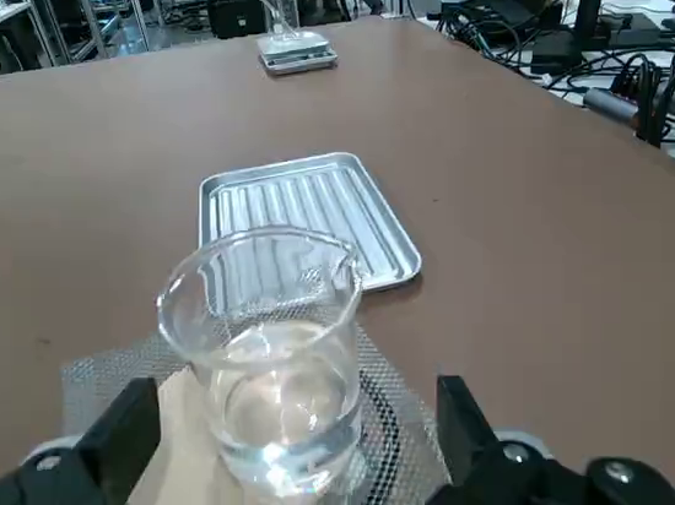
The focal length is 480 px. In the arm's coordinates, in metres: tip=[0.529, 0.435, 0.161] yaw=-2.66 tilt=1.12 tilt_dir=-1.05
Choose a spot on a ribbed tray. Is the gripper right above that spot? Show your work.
Ribbed tray: pixel (328, 193)
Going straight down, the gripper lands at: (315, 453)
Error right in the picture ≈ -0.004 m
Error up in the picture ≈ 0.372 m
Picture right, in the arm's axes = (cos(yaw), sin(yaw)) = (cos(-2.66), sin(-2.66)) = (-0.886, -0.463)
Picture up, in the arm's axes = (-sin(yaw), cos(yaw)) = (0.463, -0.886)
Move = error right × picture right + error up × picture up = -0.004 × (-0.886, -0.463) + 0.372 × (0.463, -0.886) = (0.176, -0.328) m
Goal = tip + move = (0.529, 0.435) + (0.176, -0.328) = (0.705, 0.107) m
Length of the move = √(0.176² + (-0.328)²) = 0.372 m
Lined up (within 0.02 m)? 0.372 ≥ 0.02, so no
